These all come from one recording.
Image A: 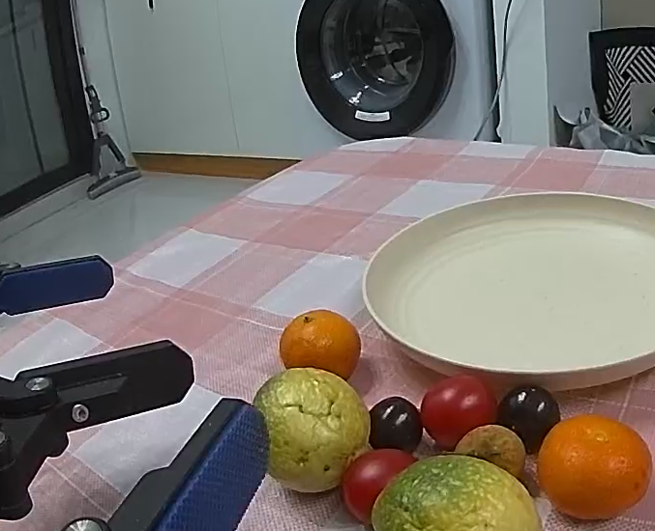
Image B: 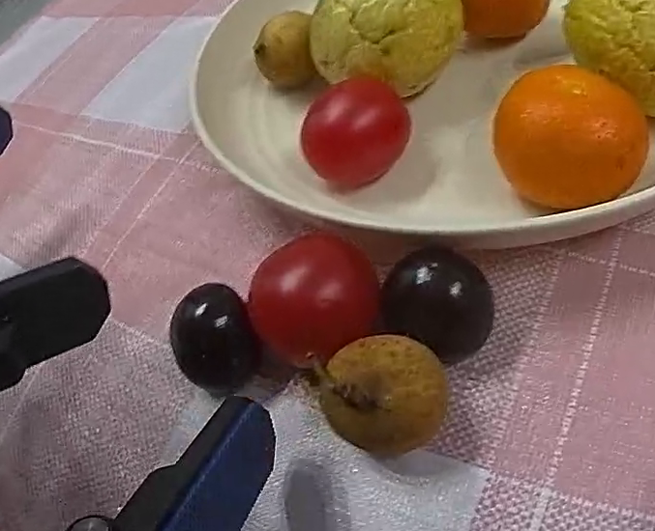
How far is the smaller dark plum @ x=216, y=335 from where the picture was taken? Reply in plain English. The camera is separated from the smaller dark plum @ x=216, y=335 by 0.13m.
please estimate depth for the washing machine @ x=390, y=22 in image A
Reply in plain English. The washing machine @ x=390, y=22 in image A has a depth from the camera of 1.54m.
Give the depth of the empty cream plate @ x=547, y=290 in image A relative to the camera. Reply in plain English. Along the camera's viewing axis, the empty cream plate @ x=547, y=290 in image A is 0.31m out.
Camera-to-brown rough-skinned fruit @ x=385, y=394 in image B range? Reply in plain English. Looking through the camera, the brown rough-skinned fruit @ x=385, y=394 in image B is about 0.11m away.
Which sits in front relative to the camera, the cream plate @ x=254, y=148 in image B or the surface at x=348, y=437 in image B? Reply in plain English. Of the cream plate @ x=254, y=148 in image B and the surface at x=348, y=437 in image B, the one in front from the camera's view is the surface at x=348, y=437 in image B.
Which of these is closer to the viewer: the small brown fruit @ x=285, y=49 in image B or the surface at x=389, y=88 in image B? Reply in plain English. Of the small brown fruit @ x=285, y=49 in image B and the surface at x=389, y=88 in image B, the one in front from the camera's view is the surface at x=389, y=88 in image B.
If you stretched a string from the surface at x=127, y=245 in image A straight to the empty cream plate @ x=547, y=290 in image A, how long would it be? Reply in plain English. Going straight from the surface at x=127, y=245 in image A to the empty cream plate @ x=547, y=290 in image A covers 1.69m.
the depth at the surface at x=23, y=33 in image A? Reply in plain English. Looking through the camera, the surface at x=23, y=33 in image A is about 2.09m away.
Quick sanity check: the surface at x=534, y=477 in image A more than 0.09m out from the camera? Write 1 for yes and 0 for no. 1
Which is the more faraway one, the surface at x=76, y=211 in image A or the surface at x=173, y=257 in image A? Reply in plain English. Between the surface at x=76, y=211 in image A and the surface at x=173, y=257 in image A, the greater distance from the camera belongs to the surface at x=76, y=211 in image A.
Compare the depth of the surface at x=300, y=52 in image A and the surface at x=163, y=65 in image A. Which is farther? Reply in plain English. Between the surface at x=163, y=65 in image A and the surface at x=300, y=52 in image A, the one that lies farther from the camera is the surface at x=163, y=65 in image A.
